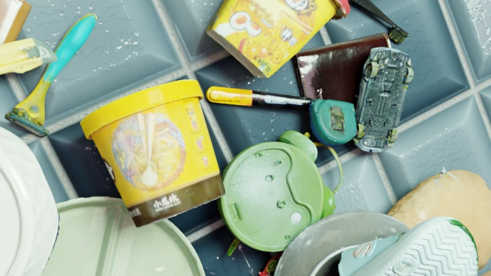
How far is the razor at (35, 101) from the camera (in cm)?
61.3
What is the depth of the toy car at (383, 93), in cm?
71.6
